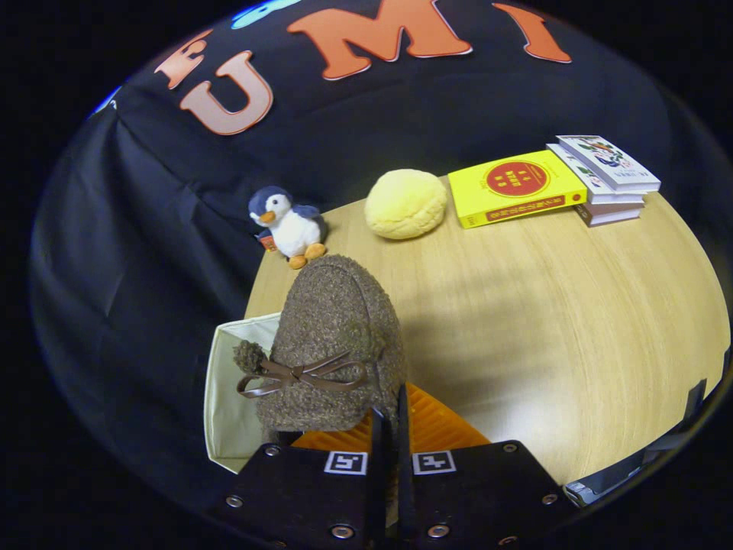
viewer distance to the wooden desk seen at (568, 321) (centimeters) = 28.0
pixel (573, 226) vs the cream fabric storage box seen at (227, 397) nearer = cream fabric storage box seen at (227, 397)
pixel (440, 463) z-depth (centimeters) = 5.6
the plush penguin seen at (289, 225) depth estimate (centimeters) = 56.6
